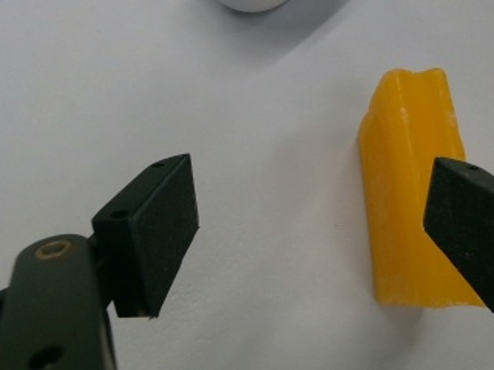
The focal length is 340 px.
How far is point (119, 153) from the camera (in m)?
0.210
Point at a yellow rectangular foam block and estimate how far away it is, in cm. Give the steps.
Location: (408, 128)
Endpoints: (403, 70), (429, 305)
Apparent span = sqrt((429 - 403)**2 + (305 - 70)**2) = 236 px
Actual span ~ 10.5 cm
Distance from the camera = focal length * actual span / apparent span = 340 * 10.5 / 236 = 15.1 cm
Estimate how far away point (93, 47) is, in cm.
23.5
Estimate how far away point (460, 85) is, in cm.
23.8
